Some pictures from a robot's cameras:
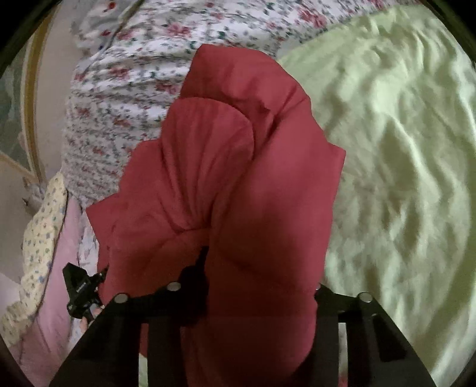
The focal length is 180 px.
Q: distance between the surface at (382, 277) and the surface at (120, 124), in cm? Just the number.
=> 50.5
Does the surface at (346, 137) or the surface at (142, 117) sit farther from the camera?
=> surface at (142, 117)
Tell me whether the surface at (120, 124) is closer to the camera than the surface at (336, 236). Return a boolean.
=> False
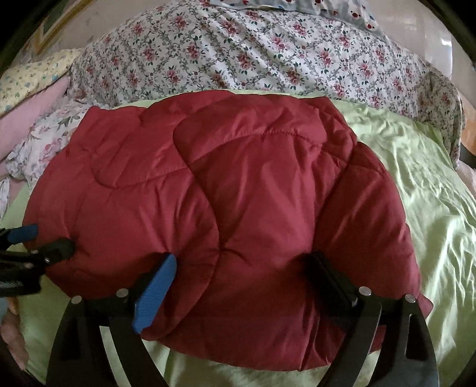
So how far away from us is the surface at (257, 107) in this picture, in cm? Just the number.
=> 16.9
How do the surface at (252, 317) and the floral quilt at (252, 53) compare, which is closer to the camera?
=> surface at (252, 317)
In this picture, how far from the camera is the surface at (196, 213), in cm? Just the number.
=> 11.3
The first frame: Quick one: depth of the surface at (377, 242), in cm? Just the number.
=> 10.0
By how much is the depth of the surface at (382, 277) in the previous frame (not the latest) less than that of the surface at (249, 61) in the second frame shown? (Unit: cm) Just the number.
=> 30.4
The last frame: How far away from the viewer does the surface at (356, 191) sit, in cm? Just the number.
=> 11.2
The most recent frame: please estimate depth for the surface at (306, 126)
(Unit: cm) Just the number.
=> 16.1
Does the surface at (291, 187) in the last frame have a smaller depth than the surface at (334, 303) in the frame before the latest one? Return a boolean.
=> False
